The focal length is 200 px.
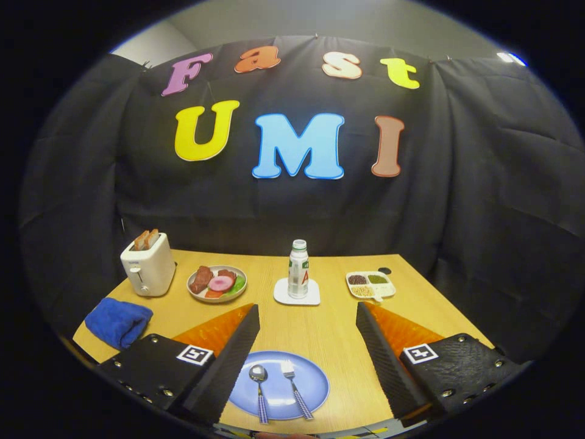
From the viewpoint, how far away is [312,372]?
278 millimetres

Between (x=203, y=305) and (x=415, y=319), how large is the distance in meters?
0.627

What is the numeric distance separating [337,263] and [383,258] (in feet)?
0.760

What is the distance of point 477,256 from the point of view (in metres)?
0.547

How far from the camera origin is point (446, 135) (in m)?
0.655

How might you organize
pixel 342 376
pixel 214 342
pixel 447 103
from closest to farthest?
pixel 214 342
pixel 342 376
pixel 447 103

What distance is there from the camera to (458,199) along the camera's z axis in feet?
2.187

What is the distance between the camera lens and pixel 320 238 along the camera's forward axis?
33.63 inches

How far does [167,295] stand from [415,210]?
3.545ft

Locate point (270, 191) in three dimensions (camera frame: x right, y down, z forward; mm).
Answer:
(-91, -129, 802)

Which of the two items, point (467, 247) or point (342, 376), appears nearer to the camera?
point (342, 376)

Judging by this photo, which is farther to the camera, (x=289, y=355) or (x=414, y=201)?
(x=414, y=201)

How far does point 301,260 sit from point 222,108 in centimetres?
77.9

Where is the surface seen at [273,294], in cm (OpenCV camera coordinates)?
(-6.5, 27.2, 59.7)

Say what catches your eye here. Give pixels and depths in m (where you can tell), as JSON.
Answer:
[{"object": "blue cloth", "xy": [117, 321]}, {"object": "table", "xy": [337, 332], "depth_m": 0.415}, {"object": "blue plate", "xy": [311, 381]}, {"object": "spoon", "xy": [259, 377]}, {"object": "small divided tray", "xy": [370, 285], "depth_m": 0.609}, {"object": "bottle", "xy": [298, 269], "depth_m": 0.534}]

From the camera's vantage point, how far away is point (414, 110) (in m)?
0.674

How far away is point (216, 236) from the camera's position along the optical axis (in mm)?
861

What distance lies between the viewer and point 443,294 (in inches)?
27.15
